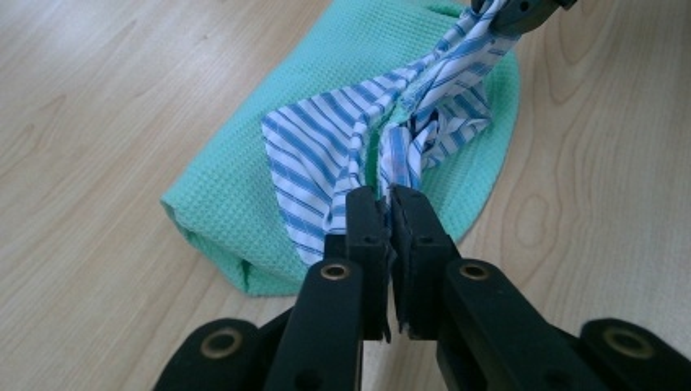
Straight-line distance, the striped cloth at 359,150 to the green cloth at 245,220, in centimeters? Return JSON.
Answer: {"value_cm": 5.2}
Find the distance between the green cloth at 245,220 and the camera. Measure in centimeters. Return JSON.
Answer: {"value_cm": 12.6}
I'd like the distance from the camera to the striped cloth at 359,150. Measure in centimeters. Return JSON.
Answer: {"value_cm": 14.3}
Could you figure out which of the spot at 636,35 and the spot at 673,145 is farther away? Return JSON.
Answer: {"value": "spot at 636,35"}
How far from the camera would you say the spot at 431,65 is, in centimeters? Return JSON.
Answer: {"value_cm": 13.7}
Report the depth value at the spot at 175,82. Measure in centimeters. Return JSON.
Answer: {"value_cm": 21.6}
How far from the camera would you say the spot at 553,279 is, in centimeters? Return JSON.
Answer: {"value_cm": 14.0}
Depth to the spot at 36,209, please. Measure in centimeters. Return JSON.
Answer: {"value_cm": 18.7}
